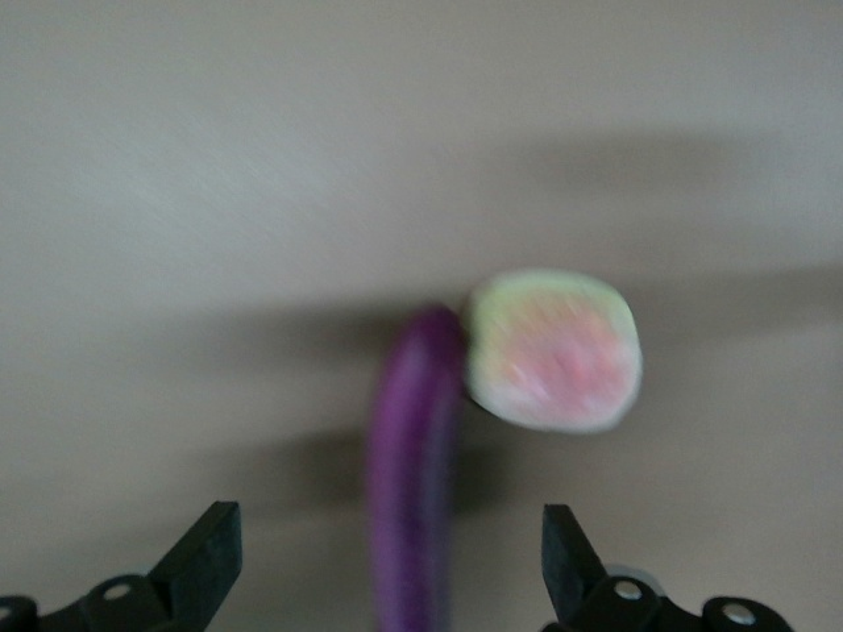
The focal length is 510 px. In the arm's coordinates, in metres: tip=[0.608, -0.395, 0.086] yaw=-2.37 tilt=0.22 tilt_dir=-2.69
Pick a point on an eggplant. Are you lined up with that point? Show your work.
Eggplant: pixel (411, 461)
Going straight down, the gripper lands at: (371, 439)
Gap right in the picture ≈ 0.016 m
Gap up in the picture ≈ -0.005 m
Picture right, in the arm's axes = (cos(yaw), sin(yaw)) = (cos(-2.37), sin(-2.37)) = (-0.717, -0.697)
Picture up, in the arm's axes = (-sin(yaw), cos(yaw)) = (0.697, -0.717)
Move = gap right × picture right + gap up × picture up = 0.016 × (-0.717, -0.697) + (-0.005) × (0.697, -0.717) = (-0.015, -0.008) m
Target = tip + move = (0.608, -0.395) + (-0.015, -0.008) = (0.593, -0.403) m
Length of the move = √((-0.015)² + (-0.008)²) = 0.017 m
Lined up (within 0.02 m)? 0.017 < 0.02, so yes
